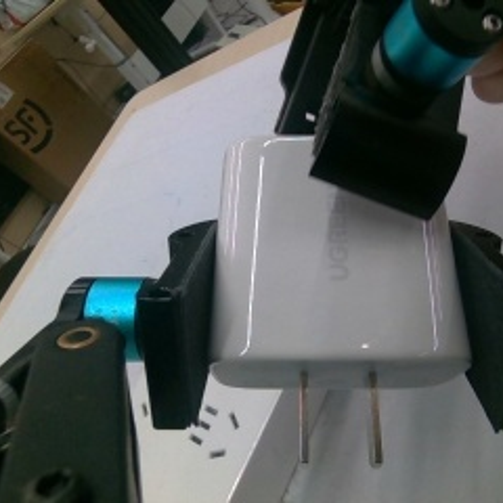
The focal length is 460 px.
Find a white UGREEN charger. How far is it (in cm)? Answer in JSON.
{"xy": [336, 313], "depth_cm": 8.7}
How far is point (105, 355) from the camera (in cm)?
6.5
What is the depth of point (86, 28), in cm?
225.0
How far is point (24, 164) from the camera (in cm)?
243.0
